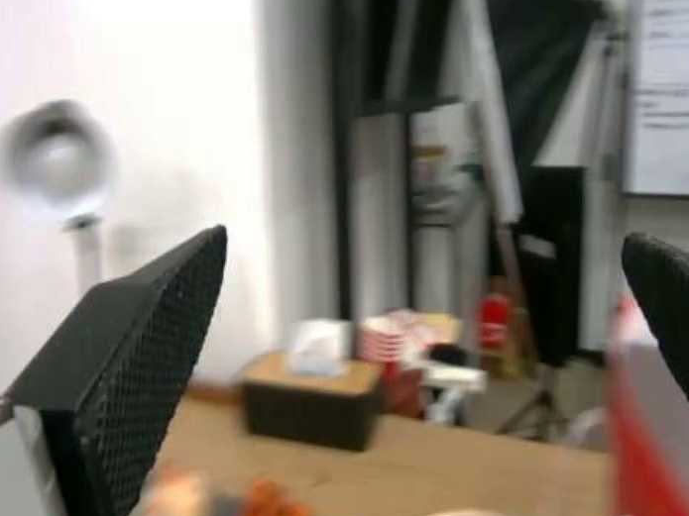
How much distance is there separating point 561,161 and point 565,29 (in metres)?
1.43

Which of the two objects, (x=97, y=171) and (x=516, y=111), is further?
(x=516, y=111)

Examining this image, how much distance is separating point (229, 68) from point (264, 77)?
64mm

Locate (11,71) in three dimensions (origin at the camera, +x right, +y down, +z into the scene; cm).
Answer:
(-71.4, -30.3, 107.7)

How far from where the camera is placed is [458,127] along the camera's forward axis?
2.70 metres

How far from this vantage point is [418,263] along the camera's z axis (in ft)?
4.93

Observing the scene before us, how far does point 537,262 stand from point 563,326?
11.50 inches

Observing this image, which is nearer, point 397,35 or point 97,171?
point 97,171

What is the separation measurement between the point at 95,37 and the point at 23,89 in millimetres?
234

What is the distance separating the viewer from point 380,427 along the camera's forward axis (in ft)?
2.76

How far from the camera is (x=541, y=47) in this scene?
1.19m

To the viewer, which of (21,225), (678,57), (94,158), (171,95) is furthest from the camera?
(678,57)

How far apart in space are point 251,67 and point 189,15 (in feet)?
0.47

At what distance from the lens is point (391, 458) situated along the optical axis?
2.532ft

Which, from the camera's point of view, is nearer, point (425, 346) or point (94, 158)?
point (94, 158)

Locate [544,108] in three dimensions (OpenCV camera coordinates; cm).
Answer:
(52.5, -29.3, 121.1)

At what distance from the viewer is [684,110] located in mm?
2077

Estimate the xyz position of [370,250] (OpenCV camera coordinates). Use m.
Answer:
(0.070, -0.015, 1.260)

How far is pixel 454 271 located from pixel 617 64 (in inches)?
48.94

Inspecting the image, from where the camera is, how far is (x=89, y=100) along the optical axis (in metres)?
1.00

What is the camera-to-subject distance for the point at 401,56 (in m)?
0.98

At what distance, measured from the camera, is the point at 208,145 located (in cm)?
91.0

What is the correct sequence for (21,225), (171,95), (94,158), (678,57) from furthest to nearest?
1. (678,57)
2. (21,225)
3. (171,95)
4. (94,158)
